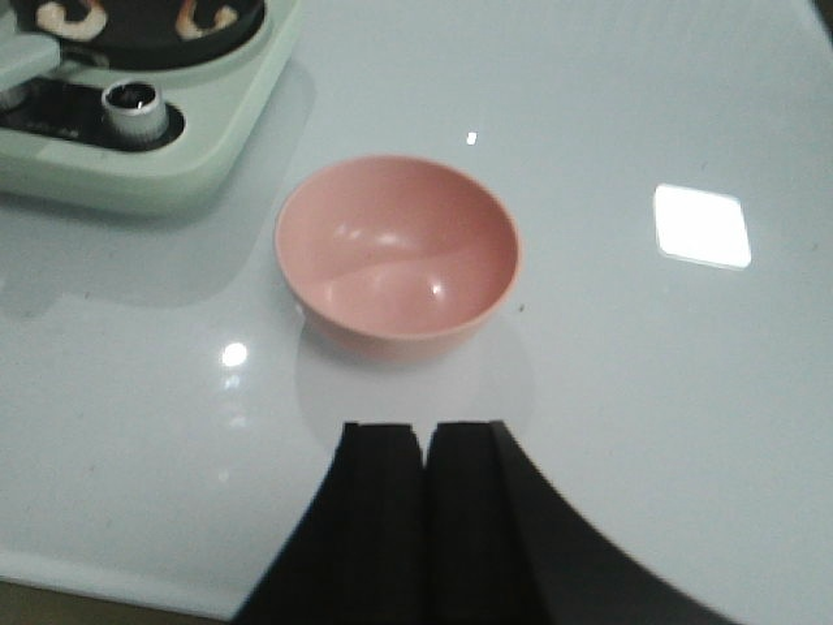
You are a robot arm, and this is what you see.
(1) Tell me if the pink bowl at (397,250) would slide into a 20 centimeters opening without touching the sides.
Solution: Yes.
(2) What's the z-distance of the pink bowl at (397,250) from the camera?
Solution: Its depth is about 40.8 centimeters.
